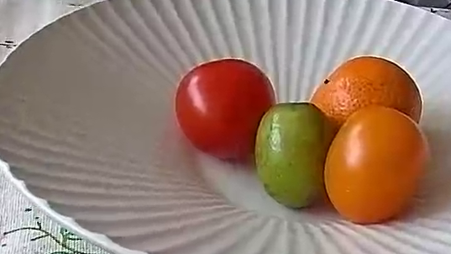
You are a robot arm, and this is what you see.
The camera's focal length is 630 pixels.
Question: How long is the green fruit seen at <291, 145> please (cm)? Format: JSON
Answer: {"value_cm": 3.4}

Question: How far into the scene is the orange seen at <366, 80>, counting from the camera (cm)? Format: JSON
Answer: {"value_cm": 21.0}

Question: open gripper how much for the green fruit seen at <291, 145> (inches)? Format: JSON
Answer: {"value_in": 0.9}

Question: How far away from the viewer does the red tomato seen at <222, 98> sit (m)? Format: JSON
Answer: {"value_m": 0.216}

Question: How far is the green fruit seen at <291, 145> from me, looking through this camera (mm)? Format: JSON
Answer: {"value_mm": 199}

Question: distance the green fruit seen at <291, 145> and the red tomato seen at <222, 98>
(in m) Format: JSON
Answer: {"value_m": 0.033}

